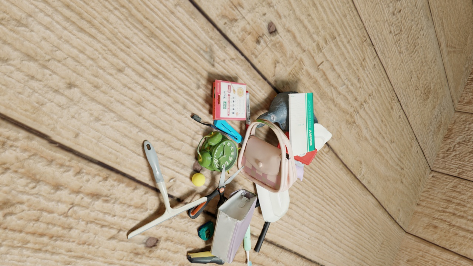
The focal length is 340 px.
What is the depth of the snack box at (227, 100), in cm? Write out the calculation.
Edge pixels: (229, 81), (229, 120)
Physical size across the line of sight ≈ 11.5 cm
Size in the image = 120 - 81 = 39 px
Distance from the camera = focal length × physical size / size in the image = 340 × 11.5 / 39 = 100.3 cm
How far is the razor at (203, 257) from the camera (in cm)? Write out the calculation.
Edge pixels: (187, 258), (222, 260)
Physical size across the line of sight ≈ 11.8 cm
Size in the image = √((222 - 187)² + (260 - 258)²) = 35 px
Distance from the camera = focal length × physical size / size in the image = 340 × 11.8 / 35 = 114.6 cm
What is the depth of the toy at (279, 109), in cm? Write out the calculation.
Edge pixels: (296, 91), (279, 126)
Physical size across the line of sight ≈ 13.8 cm
Size in the image = √((296 - 279)² + (126 - 91)²) = 39 px
Distance from the camera = focal length × physical size / size in the image = 340 × 13.8 / 39 = 120.3 cm
